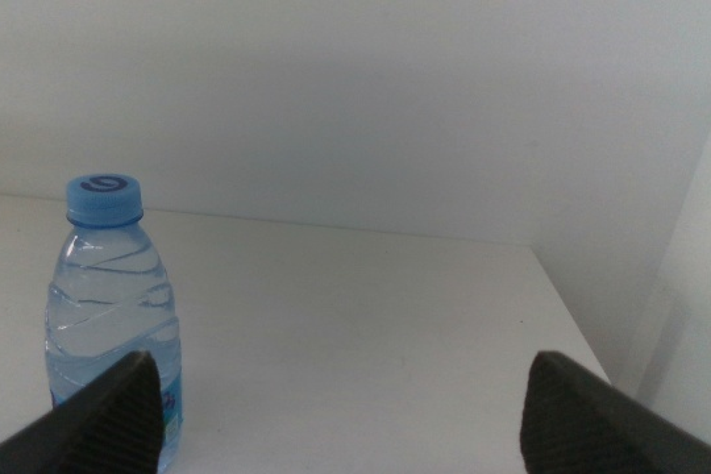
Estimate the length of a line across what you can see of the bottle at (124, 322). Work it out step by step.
Real size ≈ 6.2 cm
Edges: (47, 326), (177, 320)
Apparent size = √((177 - 47)² + (326 - 320)²) = 130 px
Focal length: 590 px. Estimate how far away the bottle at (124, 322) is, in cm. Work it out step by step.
Depth = focal length × real size / apparent size = 590 × 6.2 / 130 = 28.1 cm
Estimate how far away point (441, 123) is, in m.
0.605
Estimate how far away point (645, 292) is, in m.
0.677
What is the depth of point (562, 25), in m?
0.559
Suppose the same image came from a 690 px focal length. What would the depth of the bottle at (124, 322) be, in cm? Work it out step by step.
Depth = focal length × real size / apparent size = 690 × 6.2 / 130 = 32.9 cm
